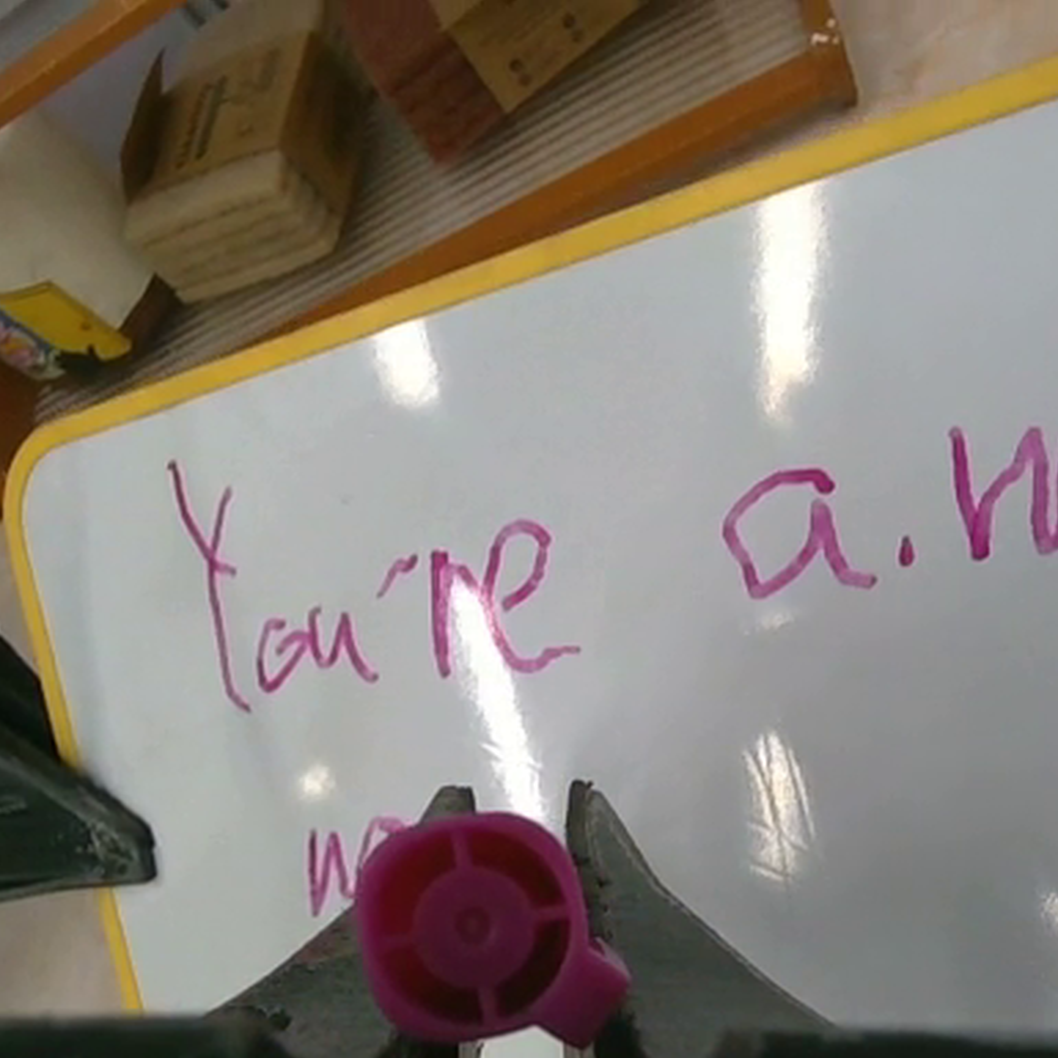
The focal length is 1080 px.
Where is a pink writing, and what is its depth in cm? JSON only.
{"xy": [820, 526], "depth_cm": 17.8}
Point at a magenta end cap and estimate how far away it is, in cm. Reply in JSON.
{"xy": [479, 943], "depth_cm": 7.8}
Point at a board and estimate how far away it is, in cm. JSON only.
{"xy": [935, 518], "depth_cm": 17.0}
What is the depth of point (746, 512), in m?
0.18
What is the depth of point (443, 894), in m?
0.08
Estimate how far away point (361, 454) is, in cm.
21.9
